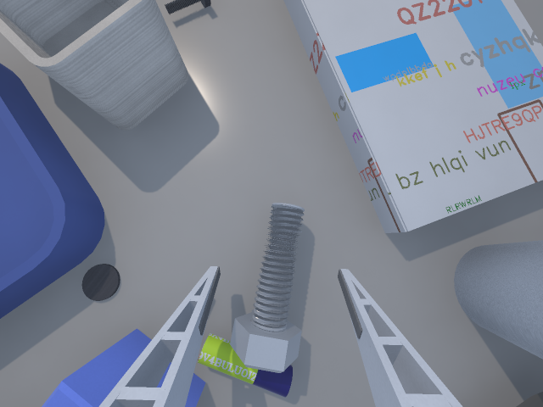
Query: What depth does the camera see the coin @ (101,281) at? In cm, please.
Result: Approximately 12.8 cm.
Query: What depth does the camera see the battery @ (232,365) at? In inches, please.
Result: Approximately 4.4 in.
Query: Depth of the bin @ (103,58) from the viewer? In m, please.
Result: Approximately 0.104 m.
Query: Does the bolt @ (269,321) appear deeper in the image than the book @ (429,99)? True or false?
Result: False.
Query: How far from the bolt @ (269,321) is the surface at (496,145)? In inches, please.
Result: Approximately 6.6 in.
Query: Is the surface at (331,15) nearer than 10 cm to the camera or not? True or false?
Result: False.
